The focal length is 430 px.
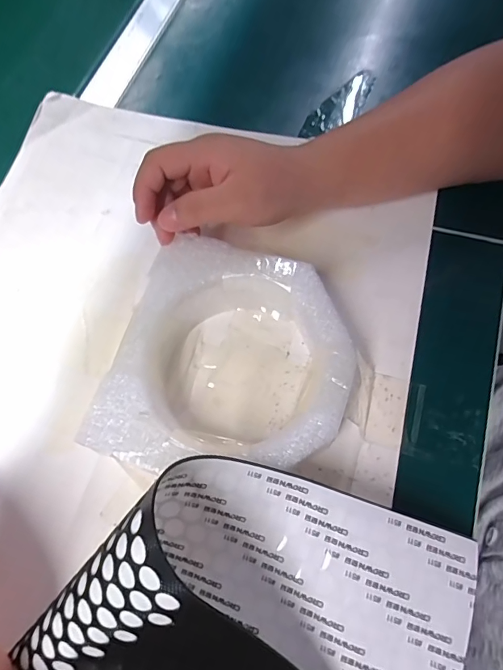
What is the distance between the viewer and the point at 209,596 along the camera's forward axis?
220 mm

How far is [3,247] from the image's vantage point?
1.093 ft

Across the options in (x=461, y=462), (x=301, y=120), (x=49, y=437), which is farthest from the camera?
(x=301, y=120)

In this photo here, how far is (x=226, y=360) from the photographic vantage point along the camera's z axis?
0.941 feet

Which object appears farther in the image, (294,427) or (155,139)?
(155,139)

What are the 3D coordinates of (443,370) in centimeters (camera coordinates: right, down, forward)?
(12.2, 2.3, 27.2)

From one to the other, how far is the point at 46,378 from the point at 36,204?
15.4 cm

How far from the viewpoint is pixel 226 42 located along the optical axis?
1.341 feet

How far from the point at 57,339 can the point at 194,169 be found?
15.1 cm

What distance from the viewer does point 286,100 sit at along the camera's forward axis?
37.3cm

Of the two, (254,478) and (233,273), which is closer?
(254,478)

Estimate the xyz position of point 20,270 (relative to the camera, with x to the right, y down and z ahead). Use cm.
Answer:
(-17.6, -4.9, 32.5)

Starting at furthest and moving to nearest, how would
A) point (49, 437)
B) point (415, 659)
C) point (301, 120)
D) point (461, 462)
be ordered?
1. point (301, 120)
2. point (49, 437)
3. point (461, 462)
4. point (415, 659)

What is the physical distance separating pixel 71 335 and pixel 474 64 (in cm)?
32.5

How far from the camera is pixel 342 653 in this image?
0.21 metres

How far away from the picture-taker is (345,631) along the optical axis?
208 mm

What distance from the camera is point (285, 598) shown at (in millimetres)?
216

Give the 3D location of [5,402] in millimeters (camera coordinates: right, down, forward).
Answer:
(-166, 45, 289)

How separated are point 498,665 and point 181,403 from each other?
0.774ft

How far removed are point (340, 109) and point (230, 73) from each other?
108mm

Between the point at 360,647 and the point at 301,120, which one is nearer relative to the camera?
the point at 360,647

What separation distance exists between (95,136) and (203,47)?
0.14m

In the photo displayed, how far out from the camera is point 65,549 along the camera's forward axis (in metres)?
0.24
